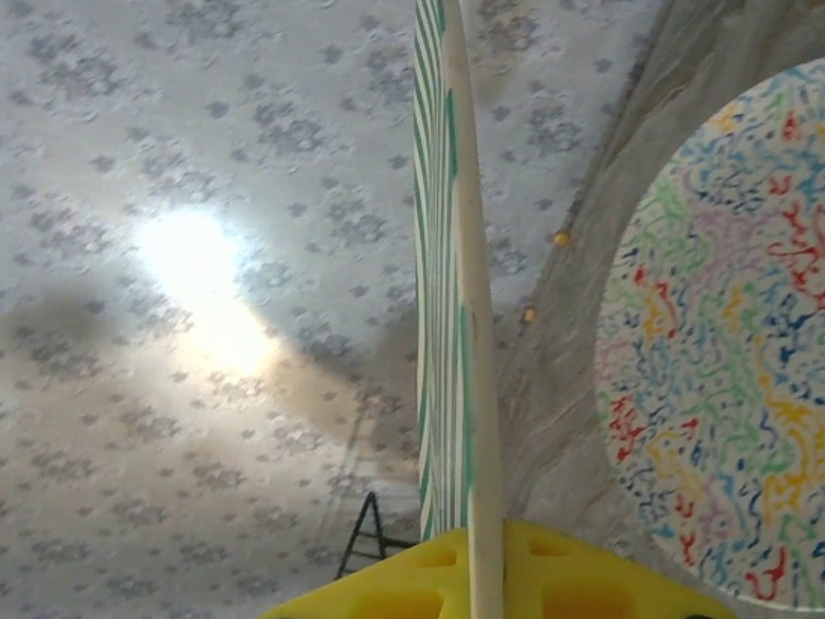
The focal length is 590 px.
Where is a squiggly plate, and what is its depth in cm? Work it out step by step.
Position in the image: (780, 338)
Endpoints: (779, 76), (779, 606)
Size in the image = 606 - 76 = 530 px
Physical size ≈ 25.0 cm
Distance = focal length · physical size / size in the image = 590 · 25.0 / 530 = 27.8 cm
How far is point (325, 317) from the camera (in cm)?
50.9
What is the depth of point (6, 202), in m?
0.401
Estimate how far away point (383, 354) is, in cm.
54.5
